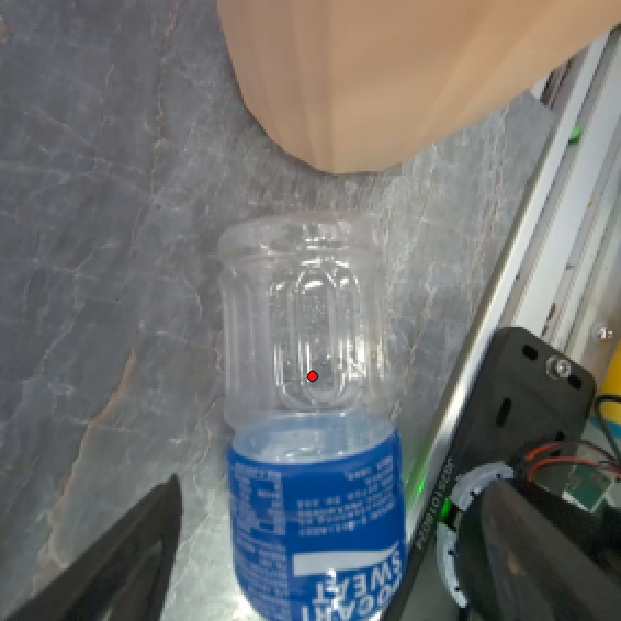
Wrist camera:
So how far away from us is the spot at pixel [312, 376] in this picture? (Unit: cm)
~11 cm
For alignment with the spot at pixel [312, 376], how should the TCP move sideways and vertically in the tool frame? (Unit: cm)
left: 0 cm / up: 2 cm
